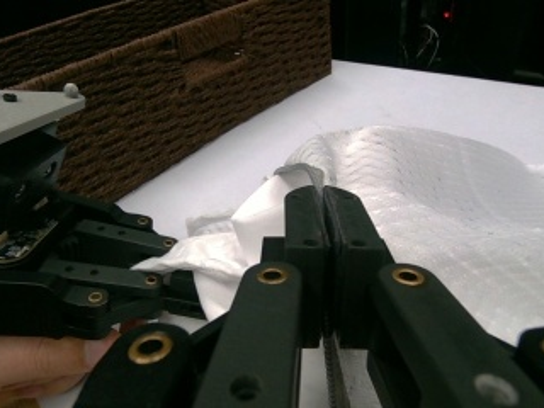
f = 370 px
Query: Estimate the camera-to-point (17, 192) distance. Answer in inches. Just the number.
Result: 5.8
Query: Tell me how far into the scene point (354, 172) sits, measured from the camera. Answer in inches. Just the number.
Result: 7.3
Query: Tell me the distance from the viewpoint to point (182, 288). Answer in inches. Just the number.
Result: 7.1
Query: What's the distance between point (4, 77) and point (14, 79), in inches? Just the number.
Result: 0.4
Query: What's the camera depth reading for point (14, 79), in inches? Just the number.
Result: 18.6
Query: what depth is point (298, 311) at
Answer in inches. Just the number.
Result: 2.4
